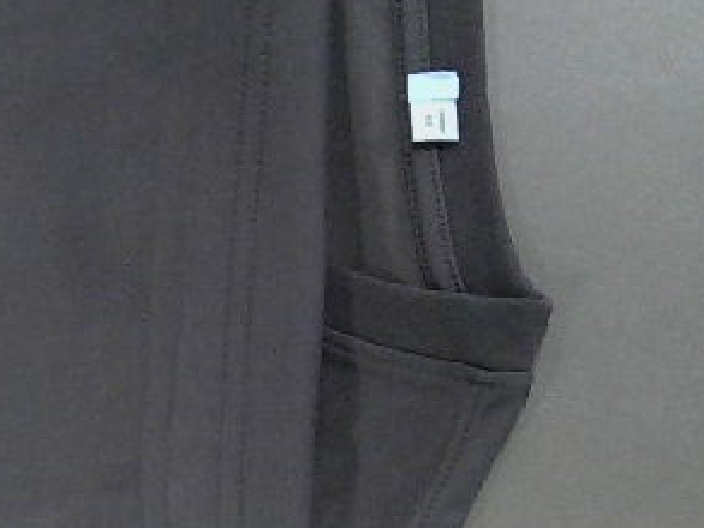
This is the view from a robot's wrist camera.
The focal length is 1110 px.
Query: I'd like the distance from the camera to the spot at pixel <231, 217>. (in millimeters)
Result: Roughly 299 mm.
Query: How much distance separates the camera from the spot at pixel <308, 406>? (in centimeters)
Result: Roughly 28.6 cm.
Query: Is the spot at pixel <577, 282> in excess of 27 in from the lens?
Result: no
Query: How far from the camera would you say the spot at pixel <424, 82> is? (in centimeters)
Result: Maybe 29.6 cm.
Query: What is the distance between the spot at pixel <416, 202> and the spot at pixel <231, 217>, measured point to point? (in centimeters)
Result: Best guess: 4.9 cm.
